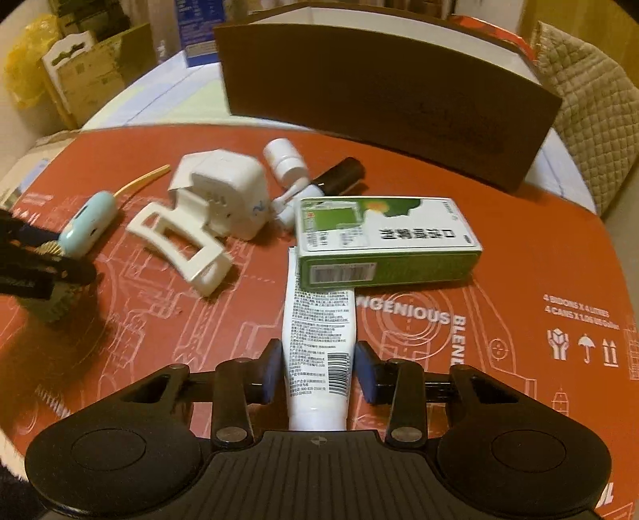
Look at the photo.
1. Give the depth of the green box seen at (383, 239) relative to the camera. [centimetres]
16.8
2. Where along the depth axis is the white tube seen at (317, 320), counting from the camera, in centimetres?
15.0
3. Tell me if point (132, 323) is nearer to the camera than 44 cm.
yes
